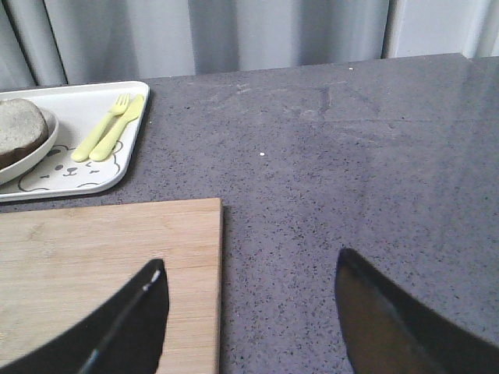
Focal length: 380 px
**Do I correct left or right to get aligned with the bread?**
Left

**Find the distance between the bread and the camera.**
Around 0.456 m

